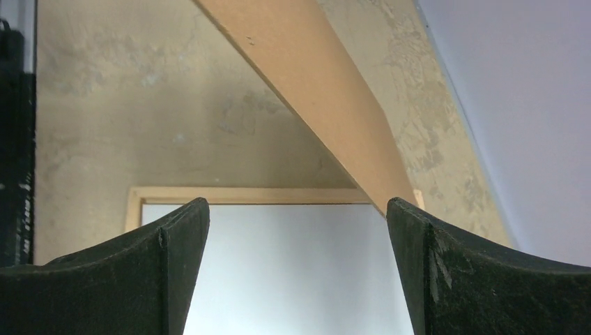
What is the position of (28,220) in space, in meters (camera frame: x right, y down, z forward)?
(-0.337, 0.060, 0.370)

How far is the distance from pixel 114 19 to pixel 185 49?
4.76 inches

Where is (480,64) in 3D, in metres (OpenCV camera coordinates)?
(0.344, -0.207, 0.575)

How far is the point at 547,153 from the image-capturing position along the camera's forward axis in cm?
48.2

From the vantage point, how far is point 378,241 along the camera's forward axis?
1.543 ft

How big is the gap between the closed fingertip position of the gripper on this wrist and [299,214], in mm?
309

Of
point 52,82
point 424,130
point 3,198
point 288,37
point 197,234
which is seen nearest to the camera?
point 197,234

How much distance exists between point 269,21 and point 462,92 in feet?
1.862

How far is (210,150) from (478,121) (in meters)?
0.509

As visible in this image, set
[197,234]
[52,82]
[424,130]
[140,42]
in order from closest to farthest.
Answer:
1. [197,234]
2. [52,82]
3. [140,42]
4. [424,130]

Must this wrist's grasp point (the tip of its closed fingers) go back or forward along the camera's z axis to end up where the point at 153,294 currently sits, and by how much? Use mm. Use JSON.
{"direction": "back", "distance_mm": 57}

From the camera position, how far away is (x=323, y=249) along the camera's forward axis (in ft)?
1.465

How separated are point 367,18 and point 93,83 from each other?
1.684ft

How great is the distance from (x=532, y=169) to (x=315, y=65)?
1.590ft

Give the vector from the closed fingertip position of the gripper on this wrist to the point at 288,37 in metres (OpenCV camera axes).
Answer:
(-0.007, -0.101, 0.041)

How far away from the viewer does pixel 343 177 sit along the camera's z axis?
49.2 cm

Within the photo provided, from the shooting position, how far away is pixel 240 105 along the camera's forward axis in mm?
490

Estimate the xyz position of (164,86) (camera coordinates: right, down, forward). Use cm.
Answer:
(-21.3, -13.5, 46.9)

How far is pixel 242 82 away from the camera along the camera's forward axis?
504 millimetres

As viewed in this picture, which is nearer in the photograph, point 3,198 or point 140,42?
point 3,198

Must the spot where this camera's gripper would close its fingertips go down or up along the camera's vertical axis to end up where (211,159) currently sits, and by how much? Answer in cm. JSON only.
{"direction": "up", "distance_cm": 3.5}

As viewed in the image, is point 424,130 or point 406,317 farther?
point 424,130

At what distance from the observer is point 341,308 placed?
42.6cm

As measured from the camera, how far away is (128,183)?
0.413 meters

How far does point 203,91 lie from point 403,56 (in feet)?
1.309

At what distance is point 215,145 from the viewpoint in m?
0.458

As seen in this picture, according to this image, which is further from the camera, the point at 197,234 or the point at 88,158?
the point at 88,158
